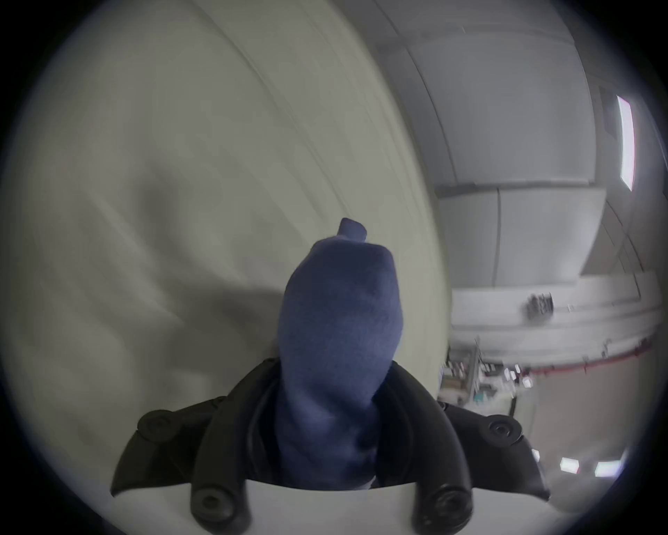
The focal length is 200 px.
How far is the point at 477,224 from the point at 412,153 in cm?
112.6

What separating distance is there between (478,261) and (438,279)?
1202mm

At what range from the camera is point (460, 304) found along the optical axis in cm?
233.1

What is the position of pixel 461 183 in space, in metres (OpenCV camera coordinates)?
(0.874, -0.583, 1.089)

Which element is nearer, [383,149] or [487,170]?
[383,149]

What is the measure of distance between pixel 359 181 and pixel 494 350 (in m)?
2.918

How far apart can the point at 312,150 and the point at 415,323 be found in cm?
40.2

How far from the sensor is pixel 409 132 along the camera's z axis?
540mm

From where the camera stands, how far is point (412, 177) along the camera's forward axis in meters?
0.462

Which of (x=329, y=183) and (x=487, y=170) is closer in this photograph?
(x=329, y=183)

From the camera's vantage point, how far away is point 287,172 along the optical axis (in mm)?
136

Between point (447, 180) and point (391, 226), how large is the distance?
1195mm

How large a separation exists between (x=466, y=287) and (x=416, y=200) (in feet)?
6.110

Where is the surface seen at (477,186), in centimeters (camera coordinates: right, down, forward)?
(97.8, -55.7, 104.7)

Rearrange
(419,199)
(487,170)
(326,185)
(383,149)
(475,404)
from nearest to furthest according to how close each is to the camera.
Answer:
(326,185), (383,149), (419,199), (487,170), (475,404)

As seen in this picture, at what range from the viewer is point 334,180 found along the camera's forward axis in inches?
7.23

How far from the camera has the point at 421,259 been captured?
47.0cm

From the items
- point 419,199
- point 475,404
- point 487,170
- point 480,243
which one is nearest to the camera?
point 419,199

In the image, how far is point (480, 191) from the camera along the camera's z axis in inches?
41.48

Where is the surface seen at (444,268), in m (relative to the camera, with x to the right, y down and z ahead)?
(0.553, 0.002, 0.896)

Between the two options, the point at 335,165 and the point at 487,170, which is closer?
the point at 335,165

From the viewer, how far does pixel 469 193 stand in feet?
3.619

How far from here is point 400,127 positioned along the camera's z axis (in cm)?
44.7
